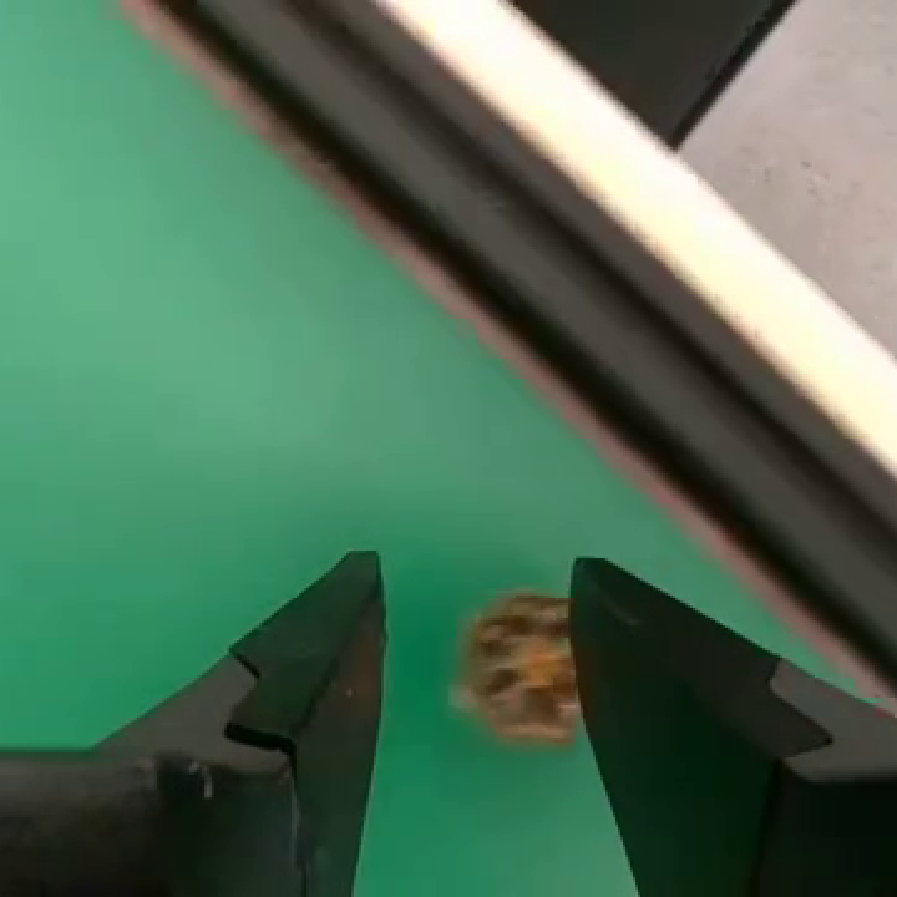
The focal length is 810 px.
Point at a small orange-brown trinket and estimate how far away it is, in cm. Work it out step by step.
Position in the image: (519, 671)
Opposite edges: (517, 594), (517, 741)
Size in pixels = 741 - 594 = 147 px
Physical size ≈ 2.2 cm
Distance = focal length * physical size / size in pixels = 810 * 2.2 / 147 = 12.1 cm
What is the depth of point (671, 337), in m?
0.116
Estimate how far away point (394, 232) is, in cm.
13.0
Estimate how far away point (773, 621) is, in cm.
12.3
